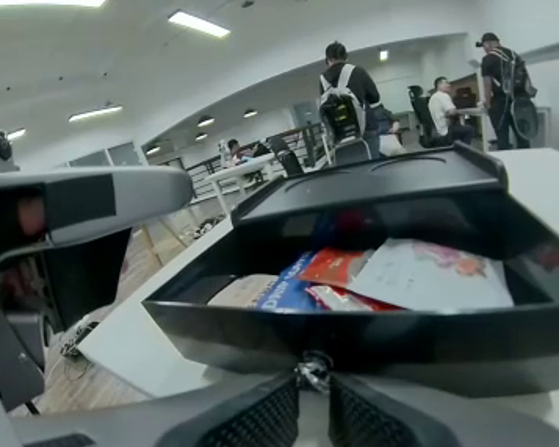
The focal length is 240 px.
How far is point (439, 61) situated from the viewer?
344.4cm

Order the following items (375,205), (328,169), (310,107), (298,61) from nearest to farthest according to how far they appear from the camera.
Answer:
(375,205), (328,169), (298,61), (310,107)

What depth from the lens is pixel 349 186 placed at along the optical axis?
217 millimetres

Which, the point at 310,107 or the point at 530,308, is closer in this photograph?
the point at 530,308

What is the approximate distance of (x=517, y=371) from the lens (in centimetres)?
6.7

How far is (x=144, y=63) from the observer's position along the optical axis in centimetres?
427.6

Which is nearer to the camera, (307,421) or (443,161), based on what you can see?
(307,421)

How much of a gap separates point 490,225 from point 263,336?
0.178 m

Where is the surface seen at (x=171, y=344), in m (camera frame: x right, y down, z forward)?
(-0.105, 0.111, 0.200)

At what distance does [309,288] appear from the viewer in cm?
14.6

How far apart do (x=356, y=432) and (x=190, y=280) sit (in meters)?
0.144

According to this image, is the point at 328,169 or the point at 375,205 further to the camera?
the point at 328,169

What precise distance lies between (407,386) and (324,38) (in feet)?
16.062

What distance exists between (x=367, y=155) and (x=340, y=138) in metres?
0.269

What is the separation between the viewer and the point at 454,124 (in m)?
2.583

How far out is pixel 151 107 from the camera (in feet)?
15.821

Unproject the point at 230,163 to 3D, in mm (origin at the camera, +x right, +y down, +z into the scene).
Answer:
(-584, -721, 2837)

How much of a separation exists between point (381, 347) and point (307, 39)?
4.902 meters

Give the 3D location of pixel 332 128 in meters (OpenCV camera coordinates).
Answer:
(0.415, -0.781, 1.851)

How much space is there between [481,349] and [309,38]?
491.3 centimetres

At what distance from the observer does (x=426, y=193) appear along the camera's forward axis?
0.500ft

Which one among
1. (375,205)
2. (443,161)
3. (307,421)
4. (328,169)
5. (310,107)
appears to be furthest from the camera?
(310,107)

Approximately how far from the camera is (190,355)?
0.148 meters
